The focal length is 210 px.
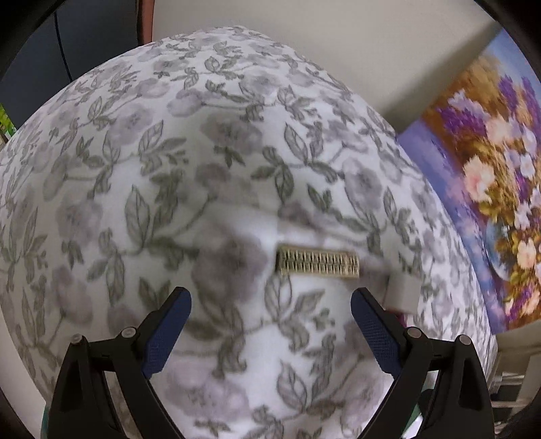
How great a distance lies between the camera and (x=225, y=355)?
0.15 metres

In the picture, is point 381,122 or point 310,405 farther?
point 381,122

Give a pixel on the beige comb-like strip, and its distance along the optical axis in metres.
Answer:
(317, 262), 0.175 metres

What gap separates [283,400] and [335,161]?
26.6cm

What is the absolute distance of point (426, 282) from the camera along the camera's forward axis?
20.8 cm

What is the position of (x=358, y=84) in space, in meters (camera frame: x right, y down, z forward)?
(0.178, -0.297, 0.312)

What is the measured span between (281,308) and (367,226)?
0.13m

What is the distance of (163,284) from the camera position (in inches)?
5.95

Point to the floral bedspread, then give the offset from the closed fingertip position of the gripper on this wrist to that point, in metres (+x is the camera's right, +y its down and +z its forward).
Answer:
[135,189], offset (-0.128, -0.075, 0.036)

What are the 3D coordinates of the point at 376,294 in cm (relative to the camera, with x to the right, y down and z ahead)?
(11.5, 6.8, 19.6)

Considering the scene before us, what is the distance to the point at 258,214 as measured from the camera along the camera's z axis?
0.18m

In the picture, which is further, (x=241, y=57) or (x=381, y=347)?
(x=241, y=57)

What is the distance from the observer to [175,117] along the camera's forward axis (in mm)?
201

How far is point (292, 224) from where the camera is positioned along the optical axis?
184 mm

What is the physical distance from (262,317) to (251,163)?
0.15 m

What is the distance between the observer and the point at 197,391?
130 mm

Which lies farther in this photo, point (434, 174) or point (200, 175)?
point (434, 174)

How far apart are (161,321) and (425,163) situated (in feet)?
1.36

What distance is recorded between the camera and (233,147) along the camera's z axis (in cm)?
20.6
